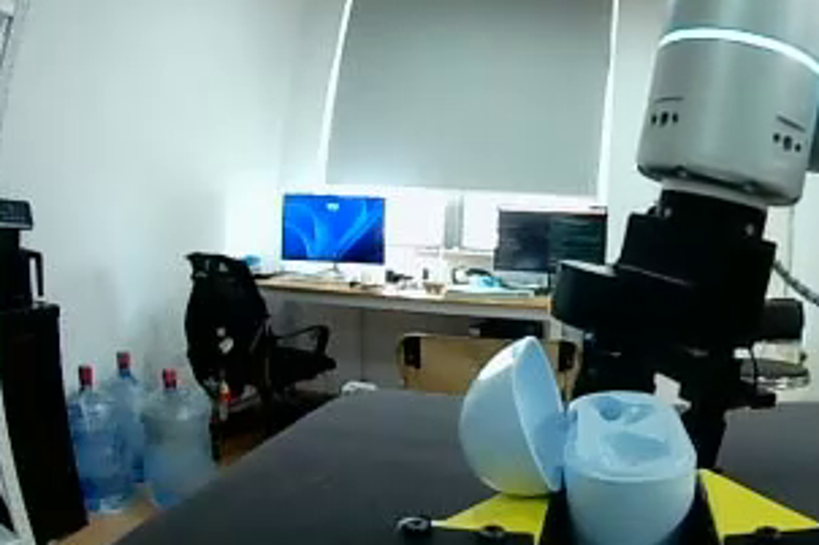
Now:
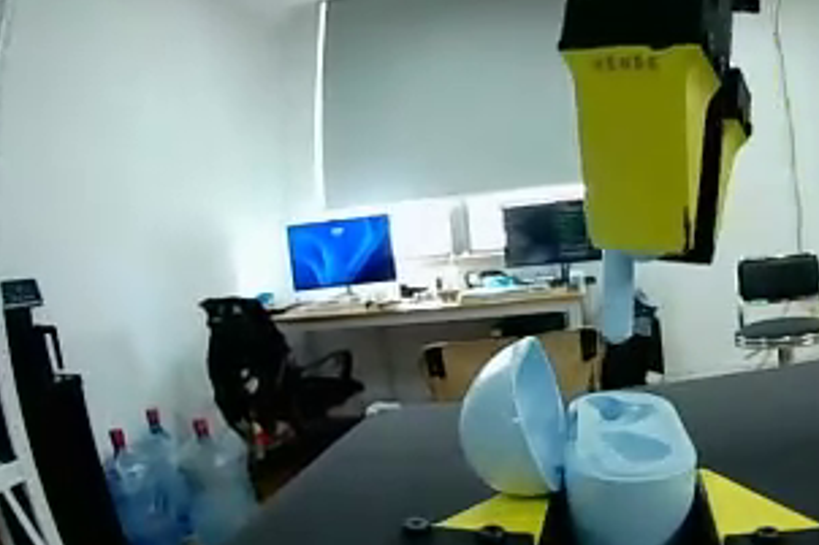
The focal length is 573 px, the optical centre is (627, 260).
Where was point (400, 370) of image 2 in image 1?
[373, 354]
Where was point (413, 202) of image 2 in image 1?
[411, 189]
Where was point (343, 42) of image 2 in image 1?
[368, 20]
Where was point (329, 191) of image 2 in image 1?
[331, 165]
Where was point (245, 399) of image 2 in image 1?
[217, 358]
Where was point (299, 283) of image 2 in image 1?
[287, 252]
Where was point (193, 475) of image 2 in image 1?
[154, 425]
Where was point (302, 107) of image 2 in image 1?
[317, 78]
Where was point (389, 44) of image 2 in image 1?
[412, 30]
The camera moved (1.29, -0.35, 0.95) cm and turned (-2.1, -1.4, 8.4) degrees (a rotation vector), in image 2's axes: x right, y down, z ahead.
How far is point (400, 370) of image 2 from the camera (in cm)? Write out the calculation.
In image 1: (373, 354)
Lens distortion: too large to triangulate
Estimated depth ≈ 264.3 cm
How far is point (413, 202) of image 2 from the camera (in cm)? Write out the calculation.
In image 1: (411, 189)
Lens distortion: too large to triangulate
Estimated depth ≈ 279.4 cm
